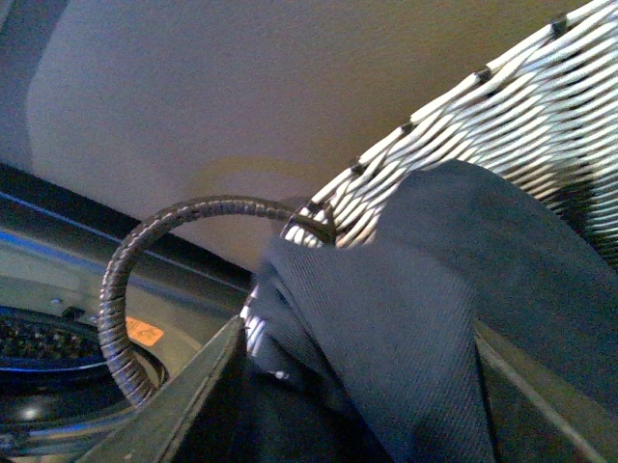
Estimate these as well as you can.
Prompt: Report the navy clothes located at (415, 319)'s offset above or below the gripper's aim line in the end effector's frame. Give it in cm. Number only. Positive means down.
Response: -0.4

Prompt: How would you describe where the woven basket located at (501, 125) is, relative to the fingers, on all three gripper axes? Give it in cm. Number only. Count left and down and forward as positive.
Response: [-9.9, -1.6, 14.1]

